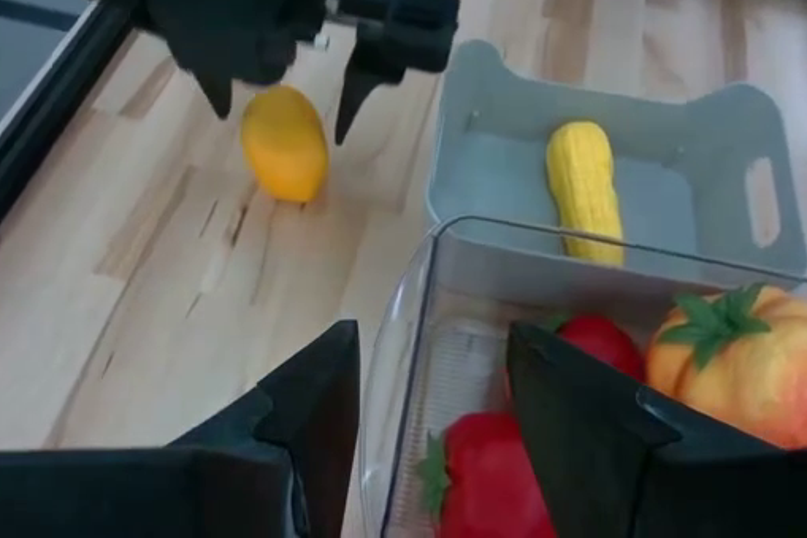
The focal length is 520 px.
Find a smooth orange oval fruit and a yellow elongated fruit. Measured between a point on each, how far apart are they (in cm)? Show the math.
Smooth orange oval fruit: pixel (284, 146), depth ≈ 30.7 cm
Yellow elongated fruit: pixel (581, 162), depth ≈ 32.5 cm
Offset across the image ≈ 18.4 cm
Depth offset = 32.5 − 30.7 = 1.8 cm
Distance = √(offset across the image² + depth offset²) = √(18.4² + 1.8²) = 18.5 cm
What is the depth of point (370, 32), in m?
0.250
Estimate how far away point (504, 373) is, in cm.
30.2
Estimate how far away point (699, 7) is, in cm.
45.3
